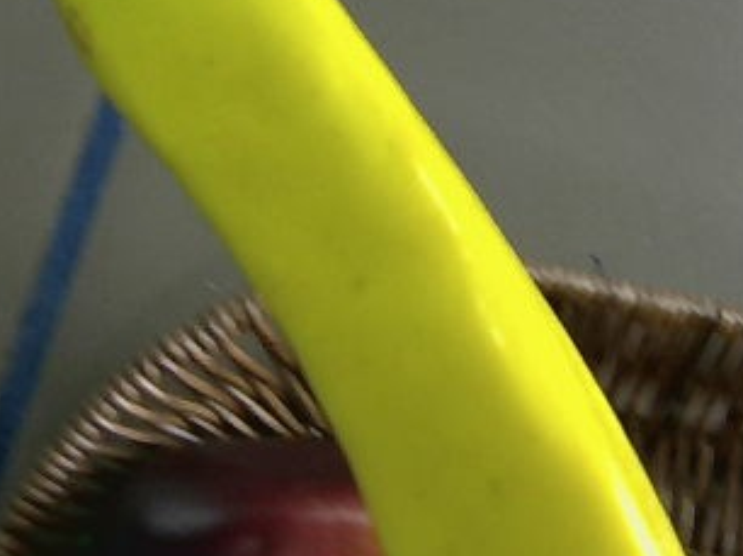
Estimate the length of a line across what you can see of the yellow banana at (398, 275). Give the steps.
True size ~ 3.0 cm
Edges: (286, 336), (494, 224)
Size in pixels = sqrt((494 - 286)**2 + (336 - 224)**2) = 236 px
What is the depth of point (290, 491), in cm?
25.3
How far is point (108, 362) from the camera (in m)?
0.314
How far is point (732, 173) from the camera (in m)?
0.326
